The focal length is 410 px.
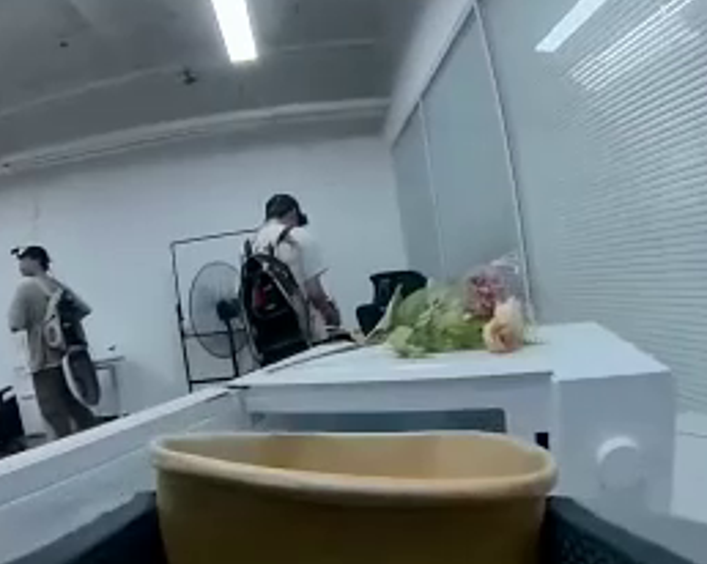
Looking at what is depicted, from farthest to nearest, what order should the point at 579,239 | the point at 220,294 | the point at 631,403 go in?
1. the point at 220,294
2. the point at 579,239
3. the point at 631,403

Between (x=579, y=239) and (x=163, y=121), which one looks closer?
(x=579, y=239)

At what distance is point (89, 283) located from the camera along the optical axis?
14.413 feet

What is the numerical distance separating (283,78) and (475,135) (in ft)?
9.64

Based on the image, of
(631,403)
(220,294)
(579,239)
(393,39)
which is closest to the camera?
(631,403)

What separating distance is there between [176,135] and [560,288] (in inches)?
156.30

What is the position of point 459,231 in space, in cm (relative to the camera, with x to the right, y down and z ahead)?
(72.4, -35.2, 279.7)

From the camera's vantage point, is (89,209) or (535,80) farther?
(89,209)

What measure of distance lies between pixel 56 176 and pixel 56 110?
812 mm

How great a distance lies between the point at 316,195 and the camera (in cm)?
454.3

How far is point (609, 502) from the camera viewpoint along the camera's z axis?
0.32 m

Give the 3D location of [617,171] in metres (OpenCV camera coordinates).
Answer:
(0.873, -0.376, 1.228)

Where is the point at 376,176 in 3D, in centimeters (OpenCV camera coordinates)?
(26.1, -118.2, 456.6)

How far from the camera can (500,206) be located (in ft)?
7.01

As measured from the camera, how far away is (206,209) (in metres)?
4.50

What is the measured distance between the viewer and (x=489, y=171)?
2.18 m

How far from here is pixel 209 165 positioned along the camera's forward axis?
14.835 feet

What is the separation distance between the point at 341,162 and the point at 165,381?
10.480 ft

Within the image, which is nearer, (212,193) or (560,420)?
(560,420)

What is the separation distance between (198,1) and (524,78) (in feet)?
10.84

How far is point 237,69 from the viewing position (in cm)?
433.9

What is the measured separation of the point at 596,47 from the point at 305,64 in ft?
12.55

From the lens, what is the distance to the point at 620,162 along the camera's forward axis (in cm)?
120.7
